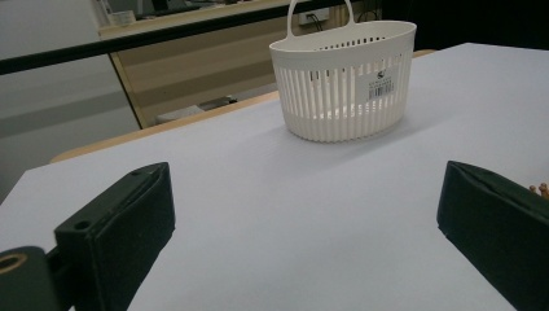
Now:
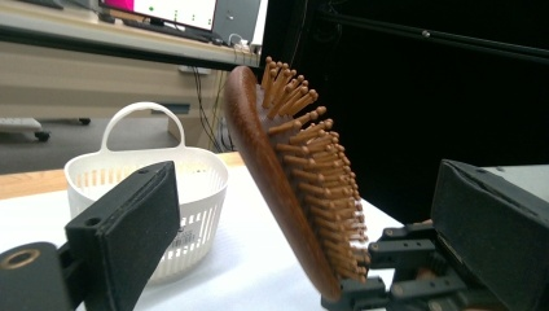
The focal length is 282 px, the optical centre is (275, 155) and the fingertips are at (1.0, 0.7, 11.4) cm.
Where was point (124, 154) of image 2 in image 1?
[306, 38]
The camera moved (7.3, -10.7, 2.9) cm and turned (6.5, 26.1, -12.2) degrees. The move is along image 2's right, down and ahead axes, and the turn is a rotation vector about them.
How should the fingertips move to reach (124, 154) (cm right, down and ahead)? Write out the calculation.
Match in image 1: (306, 38)
Lens distortion: small
With the camera's turn undone = (306, 38) rotated by (-6.5, -26.1, 12.2) degrees = (197, 66)
Shift in y = 66 - 154 = -88 px
Pixels from centre = 66 - 155 = -89 px
Depth = (focal length * move down - pixels from centre * move ahead) / shift = (282 * (-10.7) - (-89) * 2.9) / (-88) = (-3017.4 - (-258.1)) / (-88) = -2759.3 / (-88) = 31.4 cm
Right of the camera = (x - centre x) * depth / focal length = (124 - 275) * 31.4 / 282 = -16.8 cm
Down from the camera = (y - centre y) * depth / focal length = (154 - 155) * 31.4 / 282 = -0.1 cm
Offset = (right, down, depth) - fingertips = (-16.8, -0.1, 31.4) - (1.0, 0.7, 11.4) = (-17.8, -0.8, 20.0) cm
Would closing now pinch that exact spot? no
